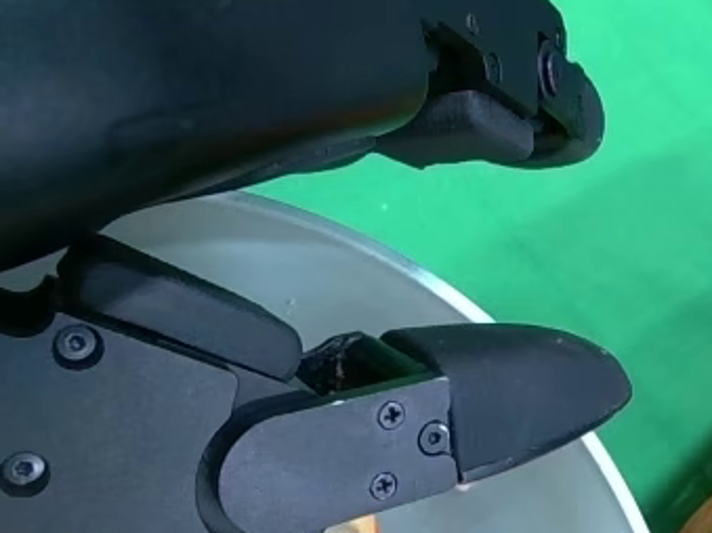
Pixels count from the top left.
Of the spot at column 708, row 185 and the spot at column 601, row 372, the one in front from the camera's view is the spot at column 601, row 372.
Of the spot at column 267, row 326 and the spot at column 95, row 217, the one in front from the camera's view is the spot at column 95, row 217.
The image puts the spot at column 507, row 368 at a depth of 11.2 cm.
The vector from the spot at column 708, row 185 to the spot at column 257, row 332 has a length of 29.3 cm.
